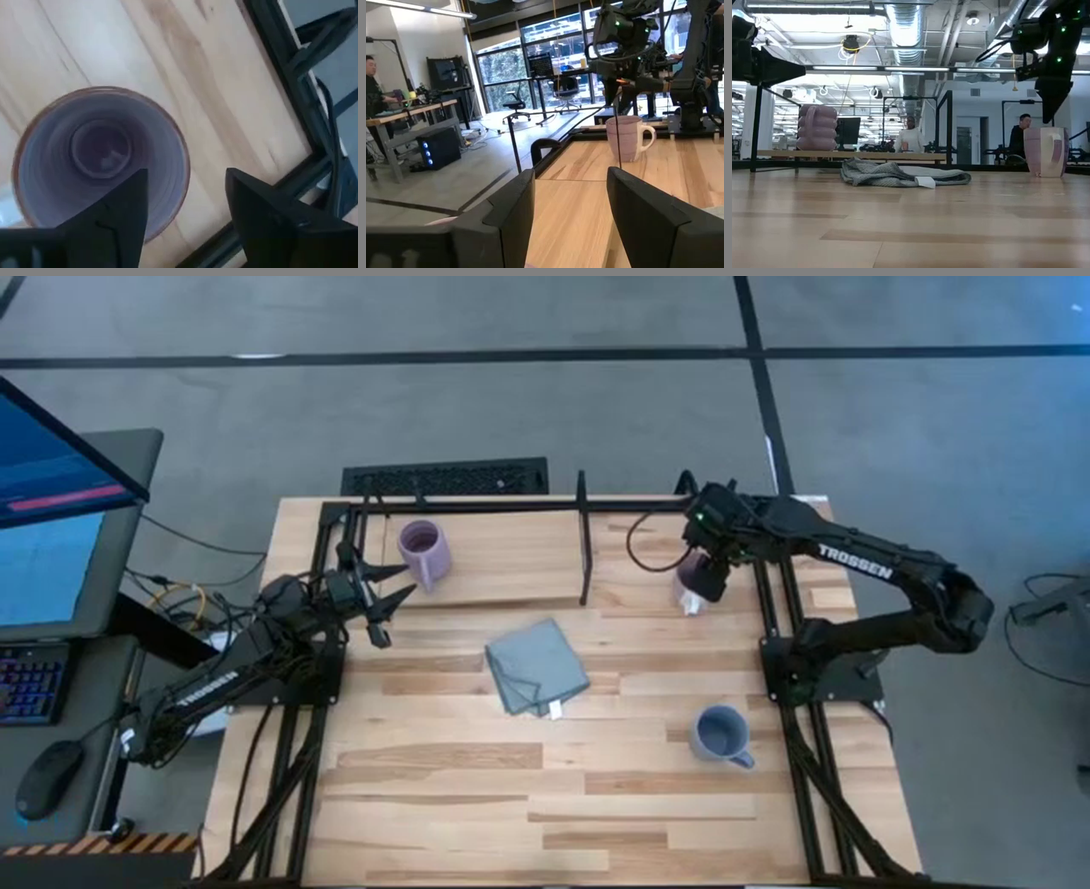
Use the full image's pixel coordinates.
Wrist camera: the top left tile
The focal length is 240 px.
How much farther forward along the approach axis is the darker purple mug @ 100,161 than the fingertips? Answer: 9.7 cm
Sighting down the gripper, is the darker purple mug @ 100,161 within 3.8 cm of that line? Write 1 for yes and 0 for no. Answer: 0
